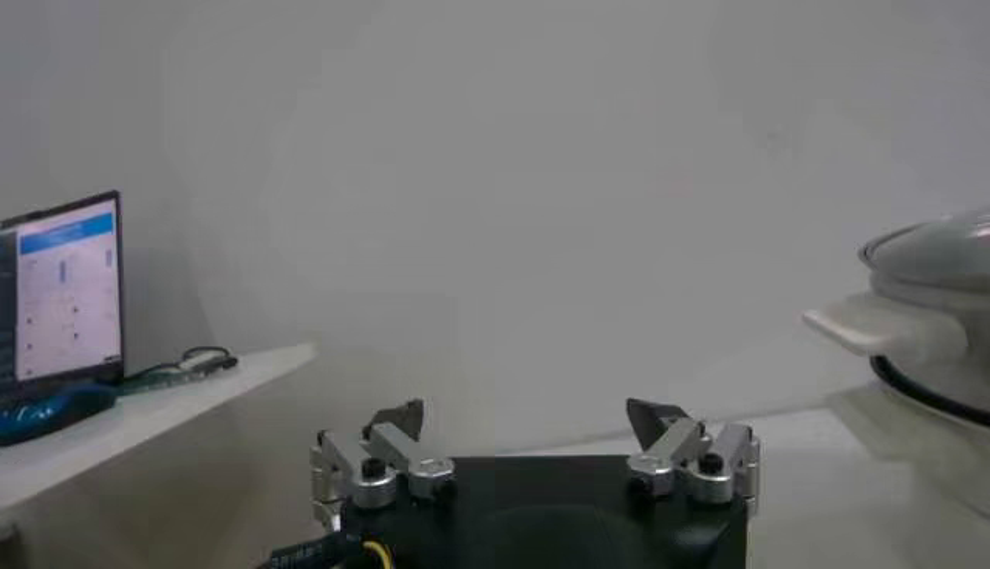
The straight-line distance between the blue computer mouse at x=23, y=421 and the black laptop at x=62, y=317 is 34.2 cm.
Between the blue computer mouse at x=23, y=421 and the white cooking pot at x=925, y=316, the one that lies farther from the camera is the blue computer mouse.
